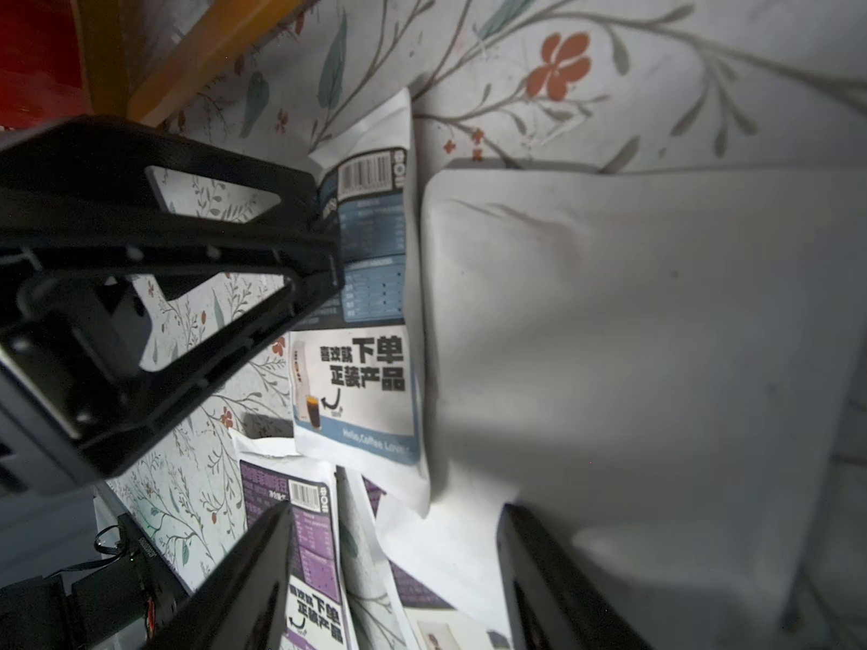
Laterally, the white-backed pouch located at column 654, row 338 lies away from the gripper tips by 6.0 centimeters to the right.
From the wrist cam's viewpoint, getting the tool on the white-backed pouch located at column 654, row 338 means going up.
In the gripper's forward direction, the gap from the tips to the white-backed pouch located at column 654, row 338 measures 1.3 centimeters.
